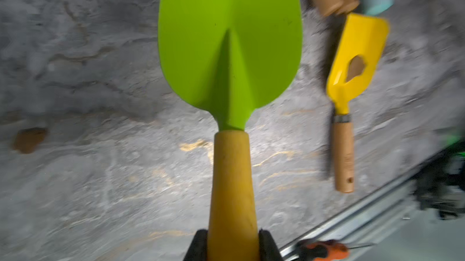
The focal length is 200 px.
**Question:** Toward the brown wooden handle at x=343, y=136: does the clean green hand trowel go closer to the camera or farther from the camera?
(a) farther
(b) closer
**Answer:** a

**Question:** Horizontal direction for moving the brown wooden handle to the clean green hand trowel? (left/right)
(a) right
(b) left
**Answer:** b

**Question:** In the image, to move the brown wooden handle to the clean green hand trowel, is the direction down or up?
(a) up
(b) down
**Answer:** a

